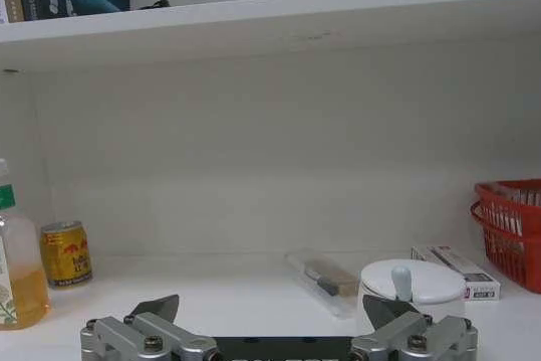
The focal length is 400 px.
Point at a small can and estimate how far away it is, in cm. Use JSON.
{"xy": [66, 254], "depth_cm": 57.5}
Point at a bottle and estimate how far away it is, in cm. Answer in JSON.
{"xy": [0, 246], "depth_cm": 44.9}
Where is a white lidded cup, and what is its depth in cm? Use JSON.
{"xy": [411, 289], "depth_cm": 29.6}
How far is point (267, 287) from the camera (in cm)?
56.2
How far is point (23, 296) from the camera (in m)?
0.474
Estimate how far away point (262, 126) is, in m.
0.637
